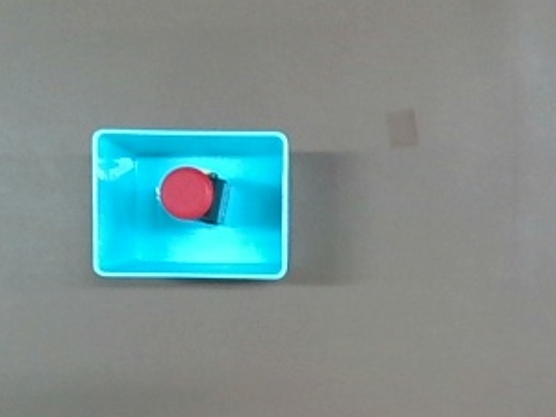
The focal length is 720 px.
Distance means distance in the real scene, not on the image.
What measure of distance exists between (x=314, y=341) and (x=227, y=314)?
77 mm

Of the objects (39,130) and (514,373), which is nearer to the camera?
(514,373)

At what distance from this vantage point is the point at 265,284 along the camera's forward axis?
1.989ft

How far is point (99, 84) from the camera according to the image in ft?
2.08

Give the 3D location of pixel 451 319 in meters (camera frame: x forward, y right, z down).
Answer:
(0.585, 0.145, 0.093)

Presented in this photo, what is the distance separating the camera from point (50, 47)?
2.096ft

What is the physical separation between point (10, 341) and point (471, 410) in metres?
0.39

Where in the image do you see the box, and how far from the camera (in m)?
(189, 265), 0.597 m

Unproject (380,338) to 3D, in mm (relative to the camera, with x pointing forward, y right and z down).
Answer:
(592, 86, 109)

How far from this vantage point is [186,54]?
0.62 metres

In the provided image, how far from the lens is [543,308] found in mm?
576

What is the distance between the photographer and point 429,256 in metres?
0.59

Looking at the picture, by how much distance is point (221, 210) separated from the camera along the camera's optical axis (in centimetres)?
59.2

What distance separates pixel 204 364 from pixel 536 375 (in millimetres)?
281

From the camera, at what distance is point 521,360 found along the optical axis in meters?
0.58

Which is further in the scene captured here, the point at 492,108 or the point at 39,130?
the point at 39,130

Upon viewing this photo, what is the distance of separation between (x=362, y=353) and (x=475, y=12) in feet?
0.98
